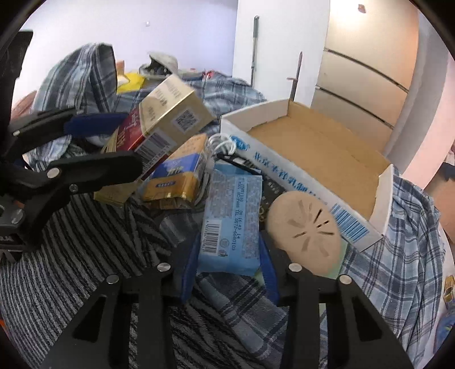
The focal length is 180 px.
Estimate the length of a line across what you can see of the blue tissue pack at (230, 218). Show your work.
True size ≈ 3.7 cm
Edge pixels: (204, 216), (258, 221)
Size in the image = √((258 − 204)² + (221 − 216)²) = 54 px
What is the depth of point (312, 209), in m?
0.141
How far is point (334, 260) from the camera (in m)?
0.119
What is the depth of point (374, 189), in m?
0.207
